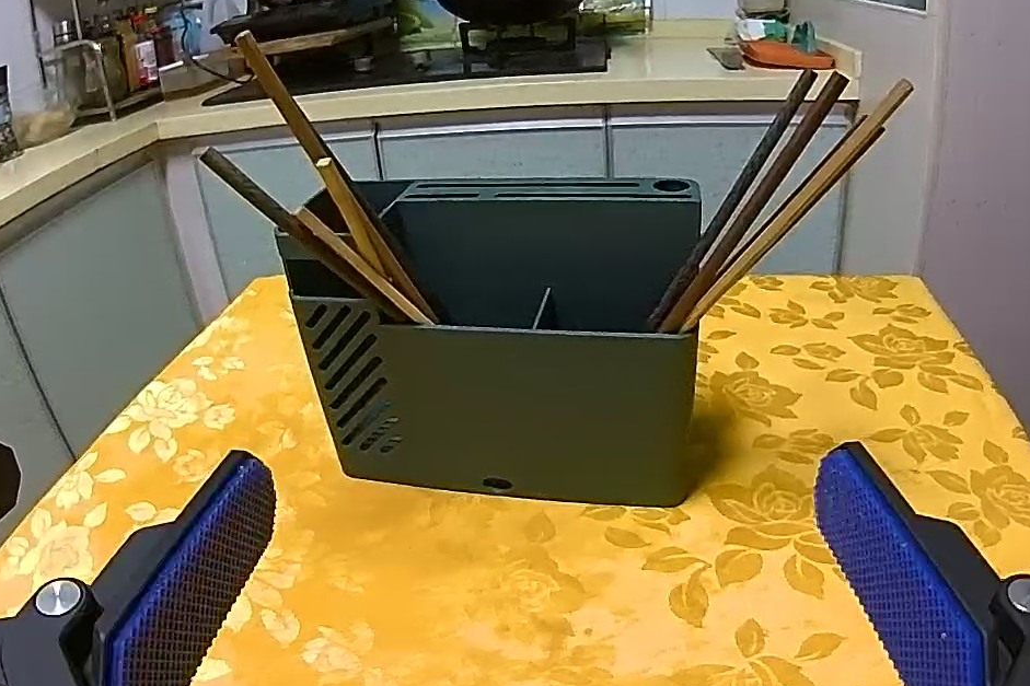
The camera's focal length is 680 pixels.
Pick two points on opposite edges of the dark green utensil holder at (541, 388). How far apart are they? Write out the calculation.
Real span: about 17.6 cm
Opposite edges: (479, 492), (491, 179)
Span in pixels = sqrt((491 - 479)^2 + (492 - 179)^2) = 313 px
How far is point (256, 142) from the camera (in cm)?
106.8
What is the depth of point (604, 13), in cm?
145.3
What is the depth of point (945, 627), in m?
0.064
